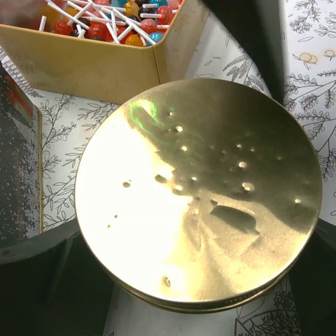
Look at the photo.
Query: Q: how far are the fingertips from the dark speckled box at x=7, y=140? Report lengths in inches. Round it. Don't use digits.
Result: four inches
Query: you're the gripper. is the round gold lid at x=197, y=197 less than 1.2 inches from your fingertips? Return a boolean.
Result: false
